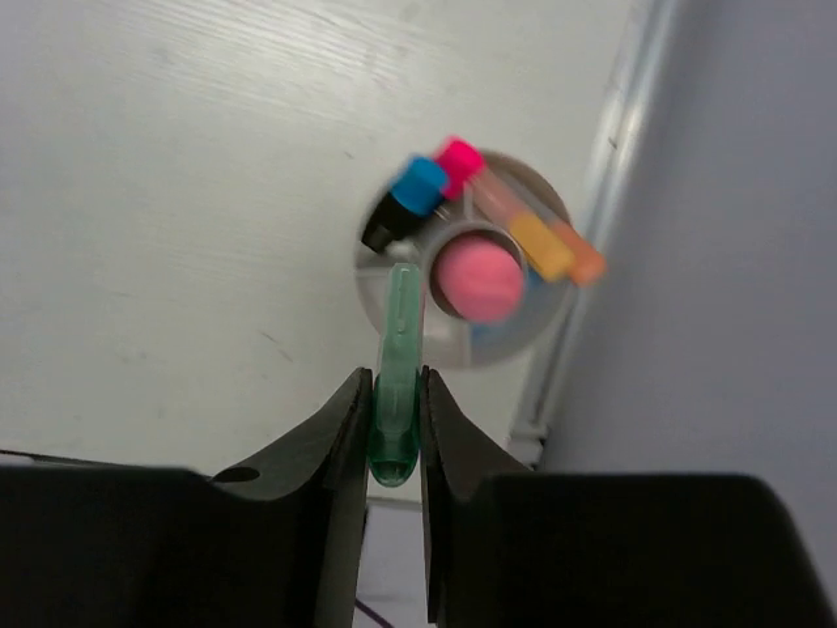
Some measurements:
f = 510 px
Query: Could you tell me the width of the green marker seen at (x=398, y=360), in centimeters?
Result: 1.1 centimeters
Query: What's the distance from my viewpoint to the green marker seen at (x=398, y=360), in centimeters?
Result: 14.2 centimeters
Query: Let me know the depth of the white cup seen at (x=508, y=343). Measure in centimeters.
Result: 37.1 centimeters
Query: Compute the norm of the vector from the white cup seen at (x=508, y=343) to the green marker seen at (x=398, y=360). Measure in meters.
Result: 0.240 meters
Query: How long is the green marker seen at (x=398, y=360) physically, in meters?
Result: 0.064 meters
